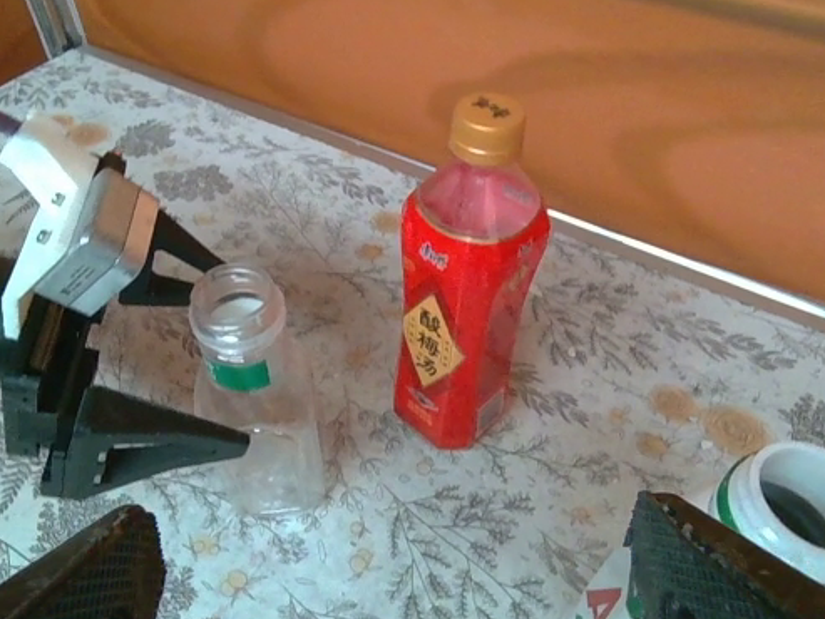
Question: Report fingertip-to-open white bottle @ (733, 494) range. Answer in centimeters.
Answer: around 13.3 centimetres

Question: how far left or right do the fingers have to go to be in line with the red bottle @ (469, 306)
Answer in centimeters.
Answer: right 3.7 centimetres

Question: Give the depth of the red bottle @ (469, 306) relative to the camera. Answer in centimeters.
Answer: around 30.4 centimetres

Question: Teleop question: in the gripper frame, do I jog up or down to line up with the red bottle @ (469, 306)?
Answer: down

